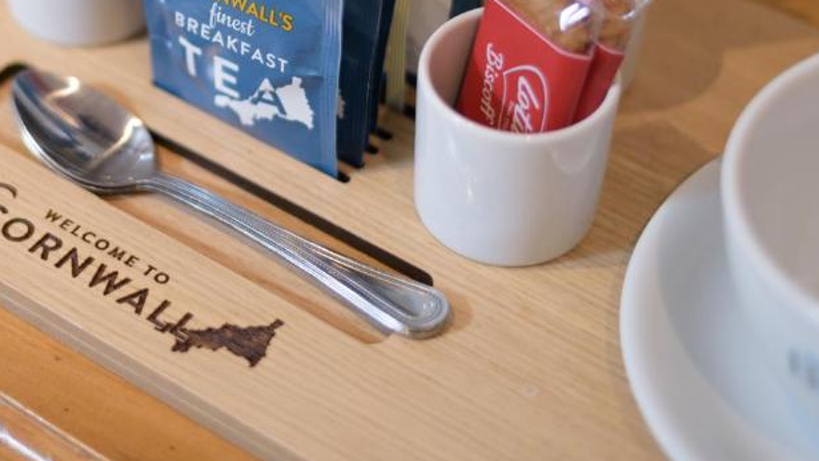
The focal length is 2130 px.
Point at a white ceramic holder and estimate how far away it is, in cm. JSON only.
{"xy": [500, 167], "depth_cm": 53.1}
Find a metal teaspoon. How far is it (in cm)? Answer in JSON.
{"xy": [133, 167], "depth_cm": 58.4}
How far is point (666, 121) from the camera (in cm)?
59.1
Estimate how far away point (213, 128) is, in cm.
59.8
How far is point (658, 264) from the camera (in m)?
0.535
